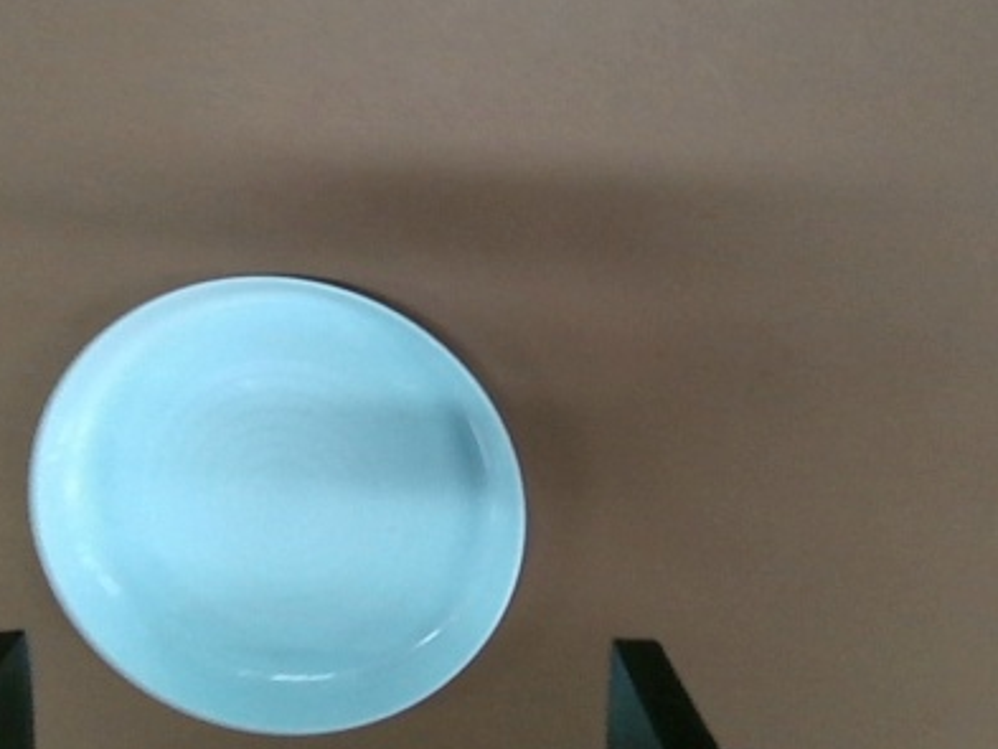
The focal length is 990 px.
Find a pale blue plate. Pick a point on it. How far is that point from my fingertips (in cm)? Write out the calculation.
Where the fingertips would meet: pixel (330, 663), depth ≈ 16.4 cm
Pale blue plate: pixel (278, 486), depth ≈ 37.2 cm
Ahead = object depth − fingertip depth = 37.2 − 16.4 = 20.8 cm
Right of the fingertips ≈ -3.3 cm
Down from the fingertips ≈ 0.8 cm
Distance = √(ahead² + right² + down²) = √(20.8² + (-3.3)² + 0.8²) = 21.1 cm
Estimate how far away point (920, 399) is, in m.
0.343
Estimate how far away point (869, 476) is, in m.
0.351
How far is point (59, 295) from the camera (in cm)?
36.5
